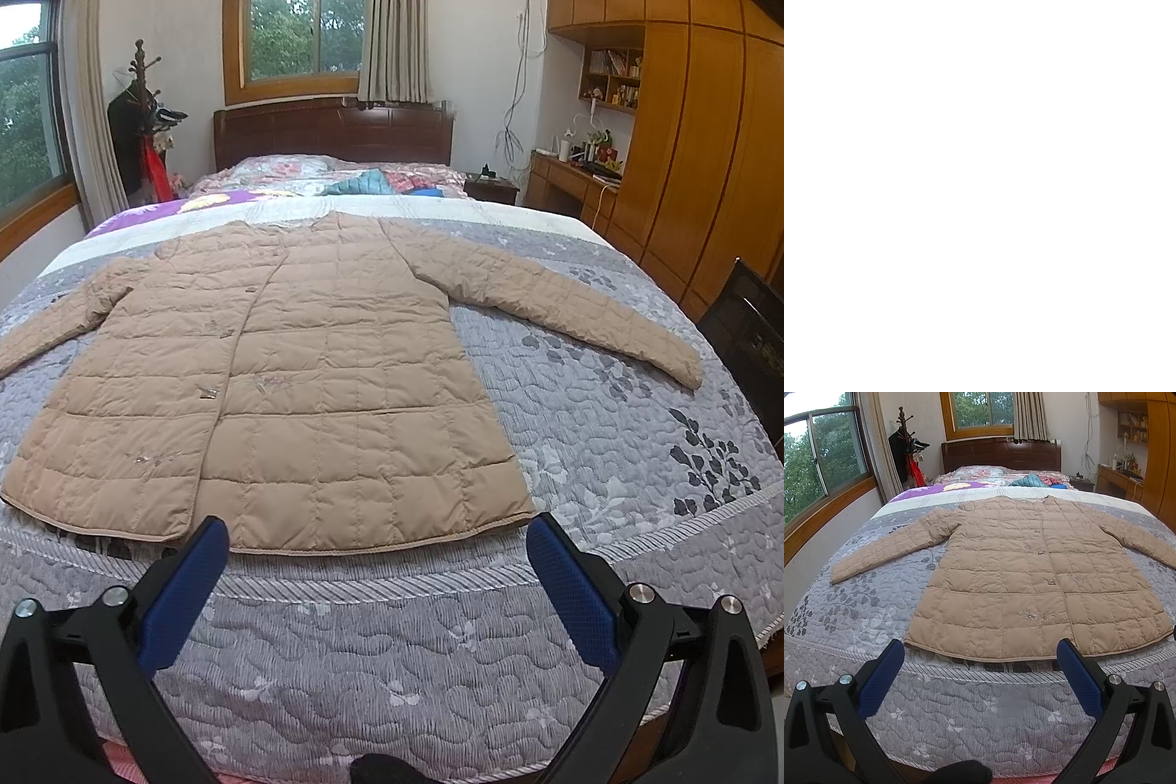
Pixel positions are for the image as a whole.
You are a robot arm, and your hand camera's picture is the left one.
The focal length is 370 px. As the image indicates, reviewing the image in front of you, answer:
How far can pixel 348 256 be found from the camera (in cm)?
51.3

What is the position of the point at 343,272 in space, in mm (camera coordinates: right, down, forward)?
(-65, -161, 478)

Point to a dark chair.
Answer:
[764, 356]

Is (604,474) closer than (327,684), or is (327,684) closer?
(327,684)

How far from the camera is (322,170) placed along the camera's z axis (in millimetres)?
2106

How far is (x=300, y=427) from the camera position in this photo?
0.296m

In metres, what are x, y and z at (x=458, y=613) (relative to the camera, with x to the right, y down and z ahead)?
(0.047, 0.150, 0.217)

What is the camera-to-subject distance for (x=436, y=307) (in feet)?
1.404

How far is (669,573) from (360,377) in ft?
1.106

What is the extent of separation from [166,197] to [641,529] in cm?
266.0

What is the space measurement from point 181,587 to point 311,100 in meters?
3.000

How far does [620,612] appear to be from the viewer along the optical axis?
0.060m

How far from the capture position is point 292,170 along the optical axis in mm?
2047

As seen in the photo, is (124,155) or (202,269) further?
(124,155)

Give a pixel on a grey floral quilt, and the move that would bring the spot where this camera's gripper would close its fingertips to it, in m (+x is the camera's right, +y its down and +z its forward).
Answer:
(649, 435), offset (0.283, -0.001, 0.203)

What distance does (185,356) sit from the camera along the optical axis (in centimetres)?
35.0

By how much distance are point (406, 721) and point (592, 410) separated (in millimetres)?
331

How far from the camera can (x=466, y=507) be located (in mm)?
255
